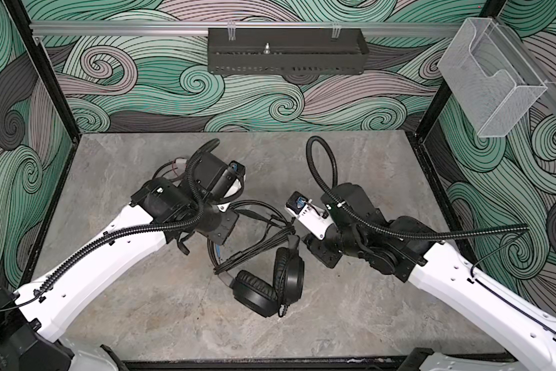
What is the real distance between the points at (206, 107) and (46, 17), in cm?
51.3
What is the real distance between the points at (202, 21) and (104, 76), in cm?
36.1
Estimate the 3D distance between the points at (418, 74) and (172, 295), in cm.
96.7
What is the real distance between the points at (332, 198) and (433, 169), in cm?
84.5
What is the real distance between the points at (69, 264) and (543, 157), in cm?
96.8
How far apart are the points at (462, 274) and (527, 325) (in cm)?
8.0
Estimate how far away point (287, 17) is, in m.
0.985
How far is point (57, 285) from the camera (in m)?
0.426
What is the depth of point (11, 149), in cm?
94.1
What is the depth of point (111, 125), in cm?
126.0
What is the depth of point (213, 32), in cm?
97.0
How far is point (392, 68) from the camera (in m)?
1.103
